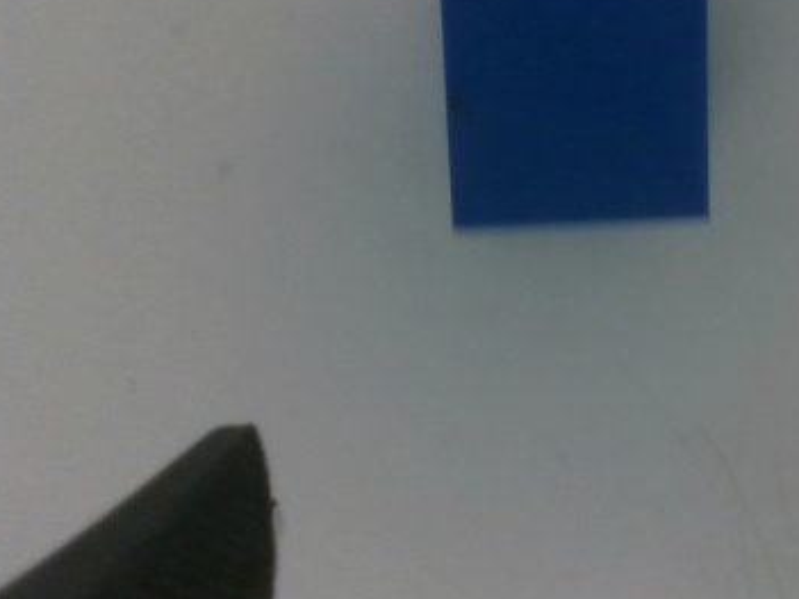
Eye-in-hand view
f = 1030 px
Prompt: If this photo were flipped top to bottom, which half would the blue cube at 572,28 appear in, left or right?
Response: Right.

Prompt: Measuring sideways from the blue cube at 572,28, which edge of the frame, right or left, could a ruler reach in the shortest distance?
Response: Right.

